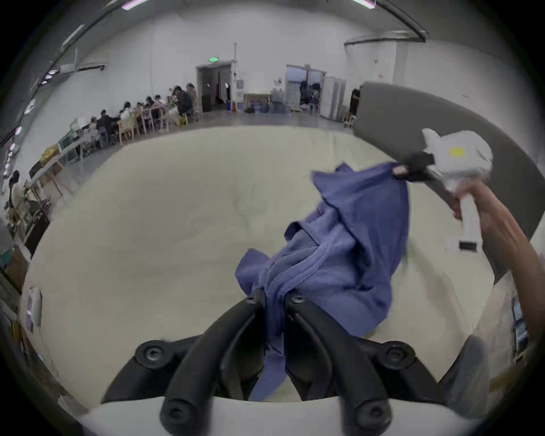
**Question:** What distance separates point (286,143) from the camera (m)? Return JSON.
**Answer:** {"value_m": 0.73}

**Question:** Taking depth into account, what's the distance between point (269,104) and point (344,97) (m)? Return JSON.
**Answer:** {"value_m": 2.86}

**Question:** I'd like to know which is nearer the camera: point (363,150) or point (269,104). Return JSON.
**Answer:** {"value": "point (363,150)"}

**Question:** Point (294,175) is it farther from camera than point (344,118)? Return JSON.
**Answer:** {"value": false}

**Question:** Work out how far point (252,80) is from the camera's viewpoint. Give it in m. Return JSON.
**Answer:** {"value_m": 4.61}

**Question:** What's the 3D distance point (344,118) to point (294,175) (m)? Return JSON.
**Answer:** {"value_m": 6.74}

